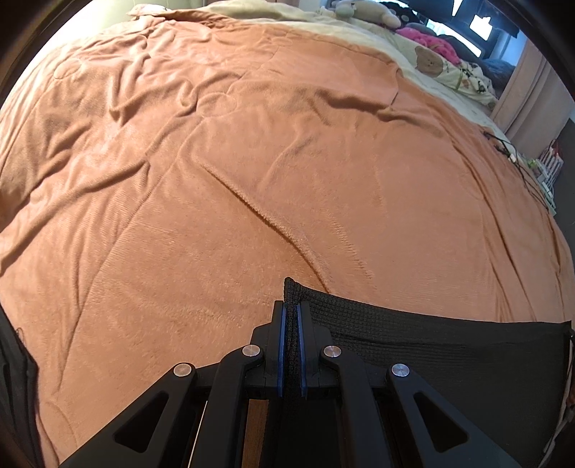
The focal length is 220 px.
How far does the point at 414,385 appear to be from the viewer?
0.172 ft

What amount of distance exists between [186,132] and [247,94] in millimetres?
99

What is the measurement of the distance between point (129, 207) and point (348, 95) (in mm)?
278

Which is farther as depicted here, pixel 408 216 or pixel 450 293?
pixel 408 216

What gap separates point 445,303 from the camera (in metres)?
0.148

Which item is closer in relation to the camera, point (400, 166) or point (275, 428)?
point (275, 428)

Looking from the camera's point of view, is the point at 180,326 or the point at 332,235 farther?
the point at 332,235

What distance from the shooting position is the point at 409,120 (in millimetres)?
259

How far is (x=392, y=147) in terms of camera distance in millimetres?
231

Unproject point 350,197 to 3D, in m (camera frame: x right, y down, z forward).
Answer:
(0.053, -0.045, 0.182)

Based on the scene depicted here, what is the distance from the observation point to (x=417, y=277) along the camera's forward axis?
0.155 metres

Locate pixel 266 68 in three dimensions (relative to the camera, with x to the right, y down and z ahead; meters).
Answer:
(-0.037, -0.300, 0.278)

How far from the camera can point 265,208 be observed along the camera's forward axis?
164mm

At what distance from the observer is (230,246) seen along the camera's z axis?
0.148 m

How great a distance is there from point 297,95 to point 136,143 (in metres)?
0.195

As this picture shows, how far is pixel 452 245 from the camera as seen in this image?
0.587ft

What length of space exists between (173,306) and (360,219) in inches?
5.97

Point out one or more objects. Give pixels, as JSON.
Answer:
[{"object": "black waffle-knit garment", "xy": [413, 345]}]
